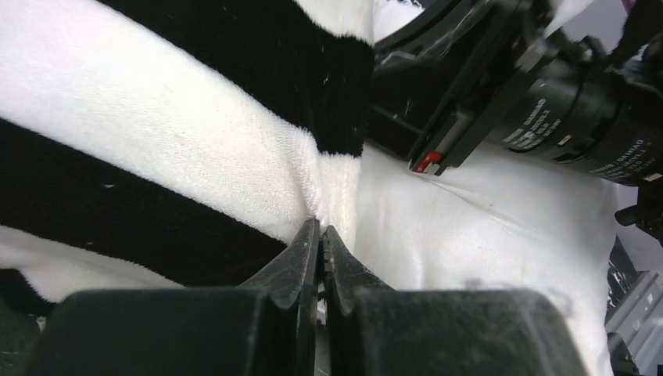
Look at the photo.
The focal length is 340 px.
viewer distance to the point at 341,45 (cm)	17.1
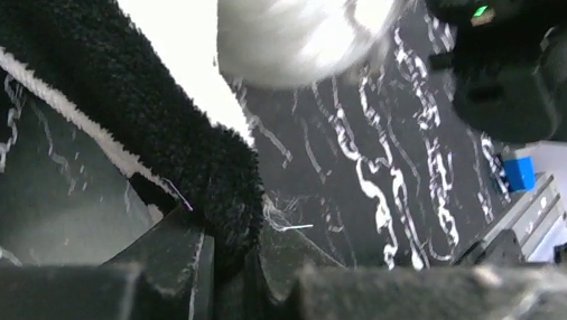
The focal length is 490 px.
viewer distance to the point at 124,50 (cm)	8.4
